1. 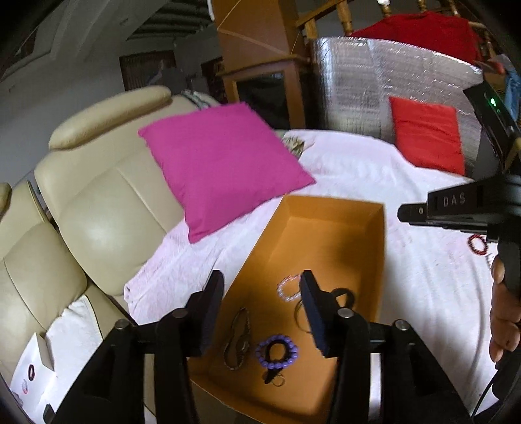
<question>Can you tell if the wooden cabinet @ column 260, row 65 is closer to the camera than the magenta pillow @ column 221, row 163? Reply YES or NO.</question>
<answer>NO</answer>
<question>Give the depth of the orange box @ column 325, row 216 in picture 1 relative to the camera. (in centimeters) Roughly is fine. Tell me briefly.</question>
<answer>Around 39 cm.</answer>
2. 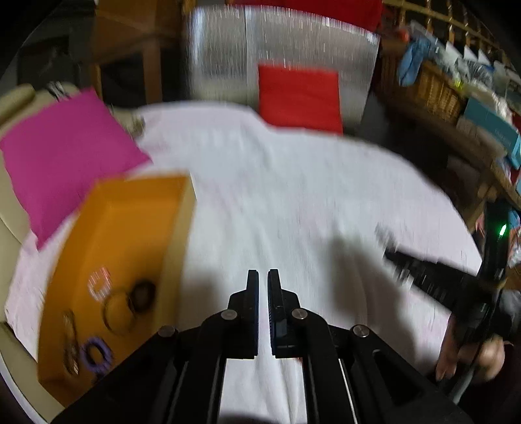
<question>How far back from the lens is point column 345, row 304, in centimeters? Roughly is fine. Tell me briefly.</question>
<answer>Roughly 23 cm from the viewpoint.</answer>
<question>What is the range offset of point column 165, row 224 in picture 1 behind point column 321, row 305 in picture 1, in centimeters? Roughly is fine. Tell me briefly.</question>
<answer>Around 38 cm deeper.</answer>
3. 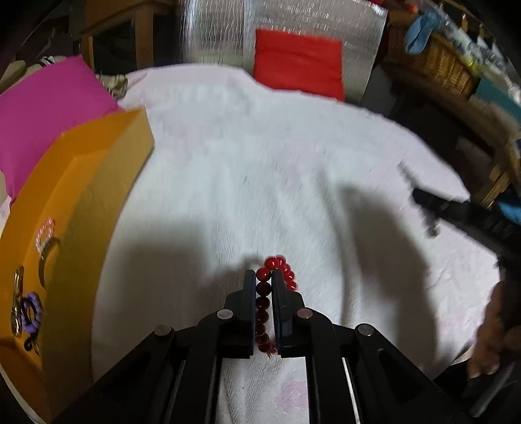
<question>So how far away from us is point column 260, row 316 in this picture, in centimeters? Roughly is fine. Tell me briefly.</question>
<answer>About 11 cm from the camera.</answer>
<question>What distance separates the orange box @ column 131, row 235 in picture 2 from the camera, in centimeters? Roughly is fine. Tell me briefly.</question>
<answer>28 cm from the camera.</answer>
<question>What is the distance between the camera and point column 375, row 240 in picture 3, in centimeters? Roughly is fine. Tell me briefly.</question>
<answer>About 19 cm.</answer>
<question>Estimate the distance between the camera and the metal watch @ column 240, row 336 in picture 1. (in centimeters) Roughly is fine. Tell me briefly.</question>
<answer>The depth is 26 cm.</answer>
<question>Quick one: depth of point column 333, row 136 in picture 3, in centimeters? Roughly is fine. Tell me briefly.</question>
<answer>It's roughly 33 cm from the lens.</answer>
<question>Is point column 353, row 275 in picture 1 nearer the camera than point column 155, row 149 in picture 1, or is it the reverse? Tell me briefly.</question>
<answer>Point column 353, row 275 in picture 1 is the nearer one.</answer>
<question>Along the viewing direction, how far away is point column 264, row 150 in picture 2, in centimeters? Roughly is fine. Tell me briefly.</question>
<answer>52 cm.</answer>
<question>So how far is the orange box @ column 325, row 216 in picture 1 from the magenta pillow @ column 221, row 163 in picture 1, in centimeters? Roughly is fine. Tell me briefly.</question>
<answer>My estimate is 27 cm.</answer>
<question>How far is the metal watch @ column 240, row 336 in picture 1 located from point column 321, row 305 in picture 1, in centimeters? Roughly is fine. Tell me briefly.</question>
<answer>I'd say 22 cm.</answer>
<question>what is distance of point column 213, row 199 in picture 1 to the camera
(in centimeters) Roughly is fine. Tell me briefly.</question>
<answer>Close to 44 cm.</answer>
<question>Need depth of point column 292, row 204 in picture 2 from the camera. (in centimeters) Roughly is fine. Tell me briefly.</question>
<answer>Estimated at 36 cm.</answer>
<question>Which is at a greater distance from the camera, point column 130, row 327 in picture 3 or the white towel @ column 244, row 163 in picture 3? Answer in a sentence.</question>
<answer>The farther one is the white towel @ column 244, row 163 in picture 3.</answer>
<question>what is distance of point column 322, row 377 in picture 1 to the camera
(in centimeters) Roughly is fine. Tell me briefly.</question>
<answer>It's roughly 19 cm from the lens.</answer>
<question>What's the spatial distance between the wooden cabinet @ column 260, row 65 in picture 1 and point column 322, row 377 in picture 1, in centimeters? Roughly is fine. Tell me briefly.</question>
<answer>I'd say 111 cm.</answer>
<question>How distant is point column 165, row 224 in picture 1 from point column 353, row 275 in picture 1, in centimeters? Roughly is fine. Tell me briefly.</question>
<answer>Approximately 44 cm.</answer>
